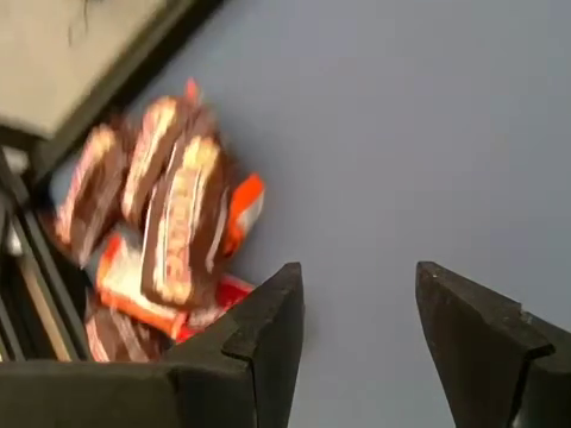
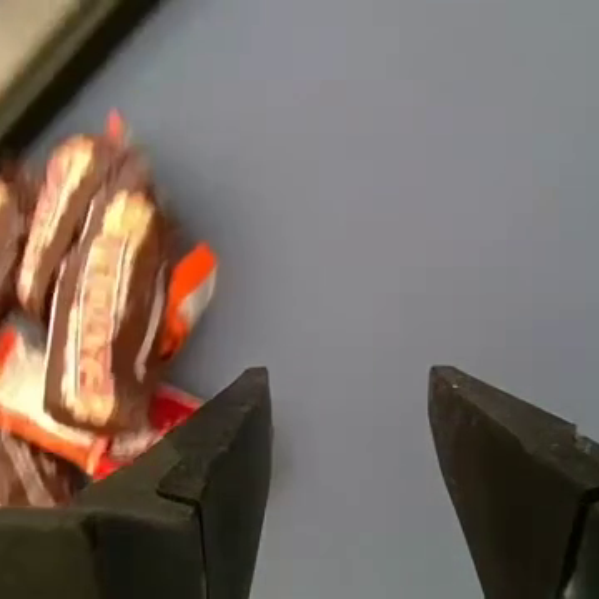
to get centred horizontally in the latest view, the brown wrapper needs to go right.
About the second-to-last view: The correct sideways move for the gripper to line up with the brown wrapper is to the left.
